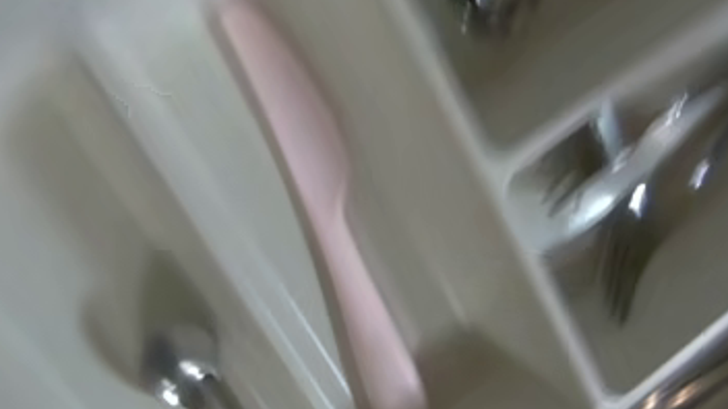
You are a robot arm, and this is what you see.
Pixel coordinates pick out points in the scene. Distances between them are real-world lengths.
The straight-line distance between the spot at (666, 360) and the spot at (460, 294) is 78 millimetres.
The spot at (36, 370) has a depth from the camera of 211 millimetres.
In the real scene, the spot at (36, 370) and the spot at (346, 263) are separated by 112 millimetres, point to point.
